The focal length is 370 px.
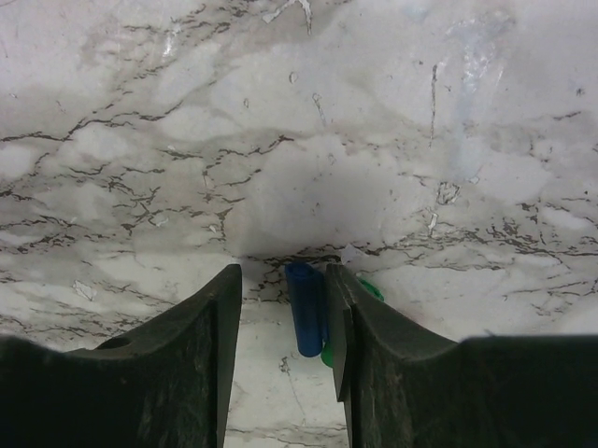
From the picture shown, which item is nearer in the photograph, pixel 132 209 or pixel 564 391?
pixel 564 391

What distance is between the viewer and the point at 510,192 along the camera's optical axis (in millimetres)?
132

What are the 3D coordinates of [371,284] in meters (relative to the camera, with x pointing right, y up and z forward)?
(0.029, -0.024, 0.152)

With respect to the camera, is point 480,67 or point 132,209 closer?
point 480,67

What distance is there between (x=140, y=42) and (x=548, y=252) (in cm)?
16.7

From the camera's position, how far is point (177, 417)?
0.068 m

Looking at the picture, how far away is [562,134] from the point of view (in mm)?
123

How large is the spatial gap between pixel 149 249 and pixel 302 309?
0.070 meters

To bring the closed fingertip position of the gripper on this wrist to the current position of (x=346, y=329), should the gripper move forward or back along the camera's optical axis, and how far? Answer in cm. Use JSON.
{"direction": "back", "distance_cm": 6.0}

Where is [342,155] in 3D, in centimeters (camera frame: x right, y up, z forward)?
(1.5, 2.5, 13.3)

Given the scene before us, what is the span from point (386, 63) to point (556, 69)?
0.176ft

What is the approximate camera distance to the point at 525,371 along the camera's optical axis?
32 mm

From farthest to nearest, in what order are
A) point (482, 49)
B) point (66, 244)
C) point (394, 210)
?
point (66, 244) → point (394, 210) → point (482, 49)

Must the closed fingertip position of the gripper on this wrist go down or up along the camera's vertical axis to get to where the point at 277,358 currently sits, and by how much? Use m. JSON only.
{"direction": "down", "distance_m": 0.044}

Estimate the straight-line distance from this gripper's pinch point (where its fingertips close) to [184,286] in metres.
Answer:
0.047

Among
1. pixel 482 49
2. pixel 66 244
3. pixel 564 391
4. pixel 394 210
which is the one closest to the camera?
pixel 564 391

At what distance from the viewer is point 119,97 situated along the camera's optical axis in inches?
5.25

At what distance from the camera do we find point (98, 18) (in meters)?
0.124

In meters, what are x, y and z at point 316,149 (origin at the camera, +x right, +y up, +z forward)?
(0.006, 0.028, 0.133)

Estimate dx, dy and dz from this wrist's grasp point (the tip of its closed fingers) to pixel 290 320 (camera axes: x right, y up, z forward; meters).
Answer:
(0.002, -0.024, 0.014)

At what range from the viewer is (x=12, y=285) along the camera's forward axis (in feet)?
0.562

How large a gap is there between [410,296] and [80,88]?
150 millimetres

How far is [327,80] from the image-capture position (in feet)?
0.408

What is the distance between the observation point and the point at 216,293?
0.350 ft

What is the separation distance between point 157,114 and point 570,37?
0.139 meters

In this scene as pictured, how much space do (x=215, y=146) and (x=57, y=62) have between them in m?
0.063
